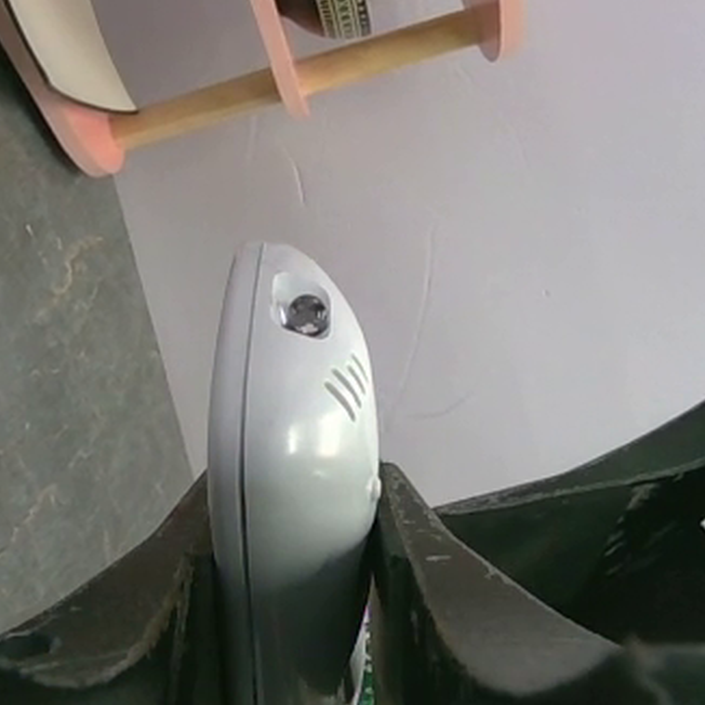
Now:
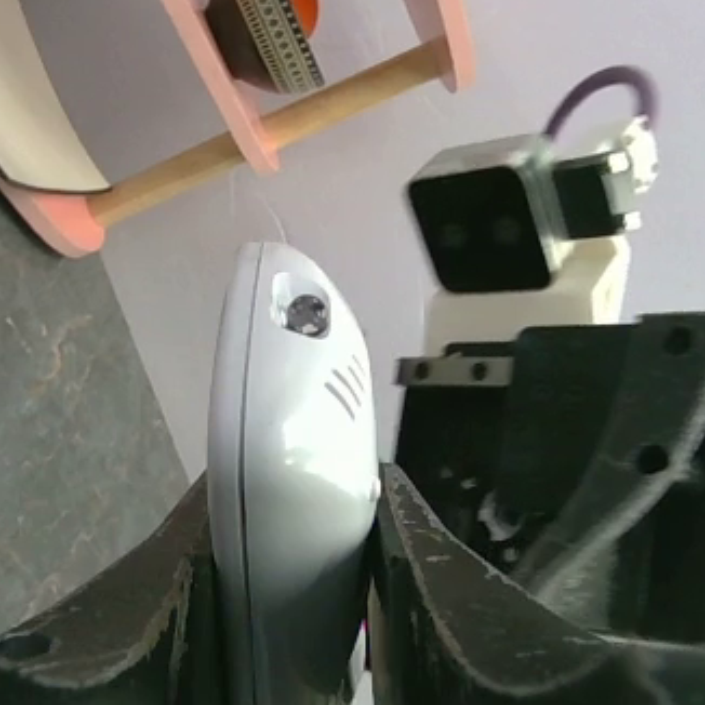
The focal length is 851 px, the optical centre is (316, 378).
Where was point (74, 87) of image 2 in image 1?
[105, 5]
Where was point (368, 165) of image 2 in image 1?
[393, 124]
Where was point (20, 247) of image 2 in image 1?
[42, 157]
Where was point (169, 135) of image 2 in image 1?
[197, 67]
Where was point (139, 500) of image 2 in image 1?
[132, 427]
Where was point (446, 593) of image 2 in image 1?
on the gripper
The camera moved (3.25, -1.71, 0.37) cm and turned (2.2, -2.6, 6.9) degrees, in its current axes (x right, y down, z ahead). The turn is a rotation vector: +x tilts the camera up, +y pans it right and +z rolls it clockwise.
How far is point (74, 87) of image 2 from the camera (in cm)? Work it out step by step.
Match in image 1: (105, 5)
Lens distortion: small
Corrected for the turn = (105, 5) rotated by (-2.2, 2.6, -6.9) degrees = (108, 72)
Parallax in x = 108 - 74 = 34 px
Pixels from centre = 108 - 316 = -208 px
Depth = (focal length × move right - pixels from centre × move ahead) / parallax = (851 × 3.25 - (-208) × 0.37) / 34 = (2765.75 - (-76.96)) / 34 = 2842.71 / 34 = 83.6 cm
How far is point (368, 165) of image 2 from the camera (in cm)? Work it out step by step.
Match in image 1: (393, 124)
Lens distortion: small
Corrected for the turn = (393, 124) rotated by (-2.2, 2.6, -6.9) degrees = (402, 148)
Parallax in x = 402 - 368 = 34 px
Pixels from centre = 402 - 316 = 86 px
Depth = (focal length × move right - pixels from centre × move ahead) / parallax = (851 × 3.25 - 86 × 0.37) / 34 = (2765.75 - 31.82) / 34 = 2733.93 / 34 = 80.4 cm
